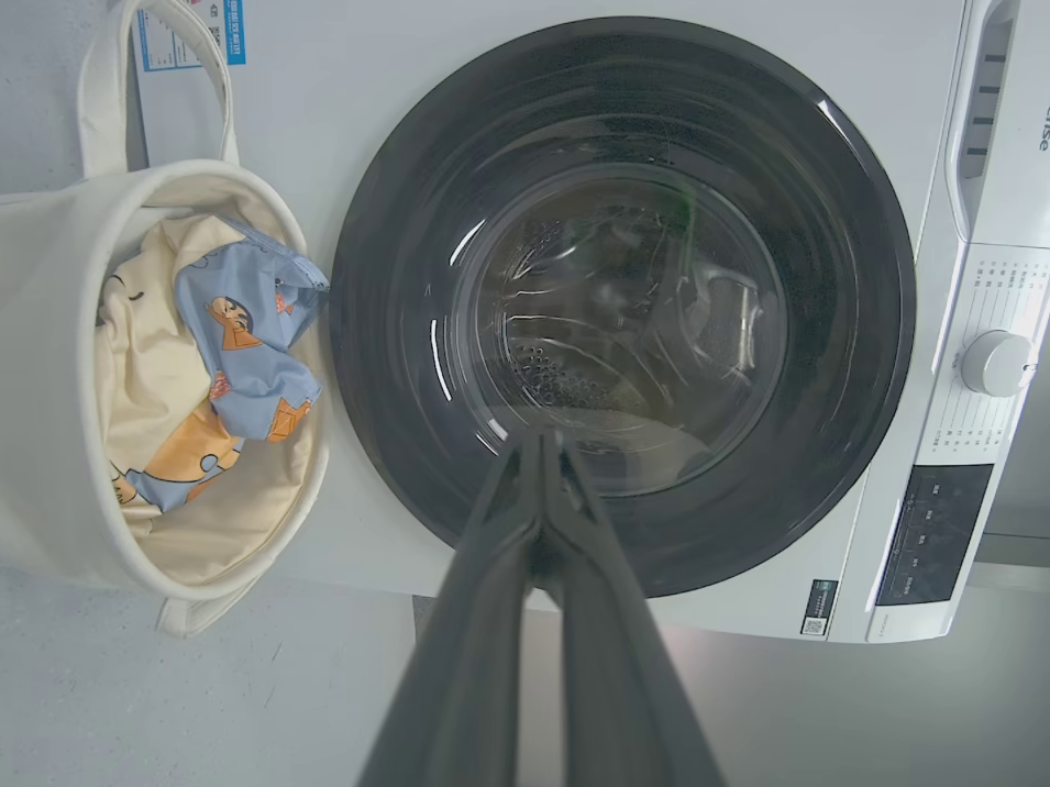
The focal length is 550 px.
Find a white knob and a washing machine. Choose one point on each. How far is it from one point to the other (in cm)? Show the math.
White knob: at (994, 364), depth: about 44.8 cm
Washing machine: at (686, 218), depth: about 47.3 cm
Gap across the image: about 28.5 cm
Depth gap = 47.3 - 44.8 = 2.5 cm
Total distance = sqrt(gap across the image^2 + depth gap^2) = sqrt(28.5^2 + 2.5^2) = 28.6 cm
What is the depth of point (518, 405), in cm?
54.9
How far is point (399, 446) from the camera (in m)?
0.510
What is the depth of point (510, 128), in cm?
42.9
